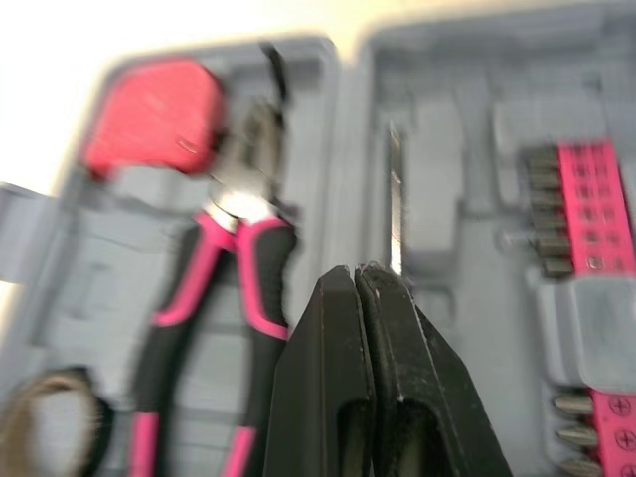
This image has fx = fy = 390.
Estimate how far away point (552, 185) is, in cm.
12.3
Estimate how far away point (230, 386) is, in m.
0.127
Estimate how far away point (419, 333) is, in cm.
6.6
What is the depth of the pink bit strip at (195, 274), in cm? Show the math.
Real size: about 3.8 cm
Edges: (175, 324), (217, 224)
Apparent size = sqrt((217 - 175)^2 + (324 - 224)^2) = 108 px
Distance = focal length * real size / apparent size = 390 * 3.8 / 108 = 13.7 cm
